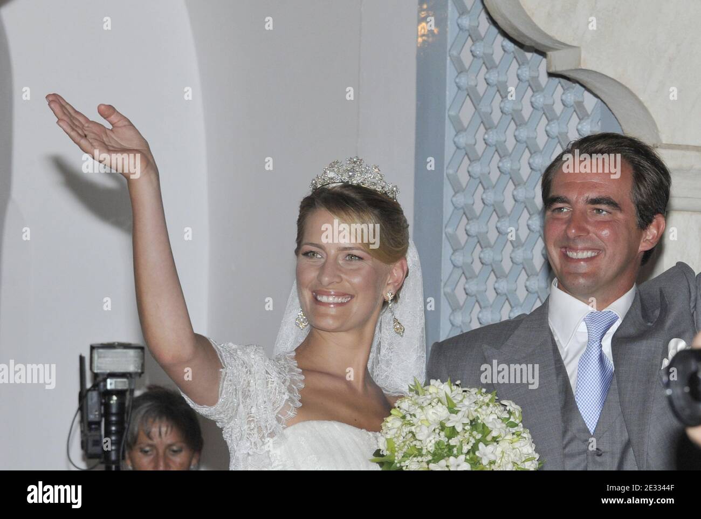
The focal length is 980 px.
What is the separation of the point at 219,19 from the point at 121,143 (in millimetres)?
2358

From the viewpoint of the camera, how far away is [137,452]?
375cm

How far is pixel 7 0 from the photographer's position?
385cm

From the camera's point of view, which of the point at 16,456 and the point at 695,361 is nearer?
the point at 695,361

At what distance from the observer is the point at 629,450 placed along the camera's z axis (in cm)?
243

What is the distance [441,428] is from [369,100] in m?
2.35

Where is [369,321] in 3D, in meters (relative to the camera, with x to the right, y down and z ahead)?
(0.05, 0.17, 2.62)

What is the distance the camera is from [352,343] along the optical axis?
8.50 feet

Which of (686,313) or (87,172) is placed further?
(87,172)

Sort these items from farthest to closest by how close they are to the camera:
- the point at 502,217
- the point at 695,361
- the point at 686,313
the point at 502,217
the point at 686,313
the point at 695,361

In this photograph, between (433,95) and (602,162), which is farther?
(433,95)

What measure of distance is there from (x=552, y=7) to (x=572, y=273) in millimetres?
1058

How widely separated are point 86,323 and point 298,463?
208 centimetres

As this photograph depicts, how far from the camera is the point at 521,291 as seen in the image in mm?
3957

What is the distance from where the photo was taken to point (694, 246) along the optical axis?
3.18 m

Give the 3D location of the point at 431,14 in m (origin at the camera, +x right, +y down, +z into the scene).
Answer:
(0.33, -0.98, 3.92)

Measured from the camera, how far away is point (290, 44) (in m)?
4.20

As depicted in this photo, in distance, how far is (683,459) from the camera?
2387 millimetres

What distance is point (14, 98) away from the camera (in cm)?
395

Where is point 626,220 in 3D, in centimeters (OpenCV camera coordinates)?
(75, -11, 267)

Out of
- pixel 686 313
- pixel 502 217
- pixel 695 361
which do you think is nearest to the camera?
pixel 695 361

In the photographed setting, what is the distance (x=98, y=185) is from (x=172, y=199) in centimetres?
36
